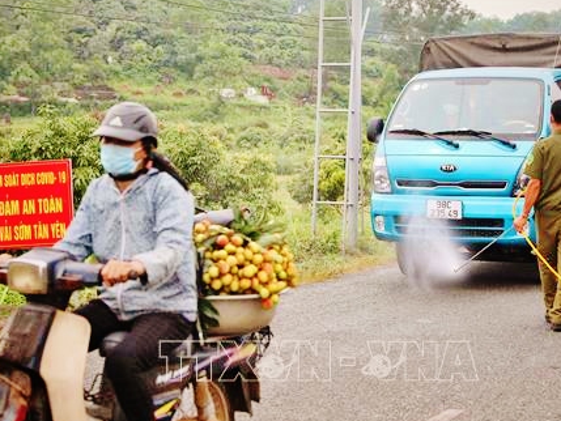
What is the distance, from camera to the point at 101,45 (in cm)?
4421

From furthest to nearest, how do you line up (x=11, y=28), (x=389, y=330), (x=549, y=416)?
1. (x=11, y=28)
2. (x=389, y=330)
3. (x=549, y=416)

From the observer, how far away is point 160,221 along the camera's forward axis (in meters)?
4.25

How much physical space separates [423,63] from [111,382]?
419 inches

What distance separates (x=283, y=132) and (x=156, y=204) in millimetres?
42502

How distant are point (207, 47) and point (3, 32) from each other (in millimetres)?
12084

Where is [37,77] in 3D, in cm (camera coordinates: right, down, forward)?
(-938, -513, 3981)

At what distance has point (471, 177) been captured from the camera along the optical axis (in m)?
11.0

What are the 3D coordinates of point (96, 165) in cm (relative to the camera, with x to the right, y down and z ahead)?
(-226, -55, 1266)

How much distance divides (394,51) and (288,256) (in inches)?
1911

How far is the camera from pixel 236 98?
49.9 m

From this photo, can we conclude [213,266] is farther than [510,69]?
No

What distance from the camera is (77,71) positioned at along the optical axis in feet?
137

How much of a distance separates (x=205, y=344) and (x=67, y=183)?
4759mm

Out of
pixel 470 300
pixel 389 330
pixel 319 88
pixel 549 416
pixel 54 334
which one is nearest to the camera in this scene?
pixel 54 334

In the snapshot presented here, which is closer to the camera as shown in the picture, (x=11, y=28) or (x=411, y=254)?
(x=411, y=254)

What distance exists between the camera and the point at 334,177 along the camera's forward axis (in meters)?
21.0

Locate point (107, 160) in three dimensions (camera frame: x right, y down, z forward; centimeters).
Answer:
(-72, -21, 432)

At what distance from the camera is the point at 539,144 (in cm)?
908

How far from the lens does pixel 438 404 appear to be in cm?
661

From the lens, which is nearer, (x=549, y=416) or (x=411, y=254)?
(x=549, y=416)

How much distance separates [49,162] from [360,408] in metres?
3.97

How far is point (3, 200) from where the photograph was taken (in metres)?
9.10
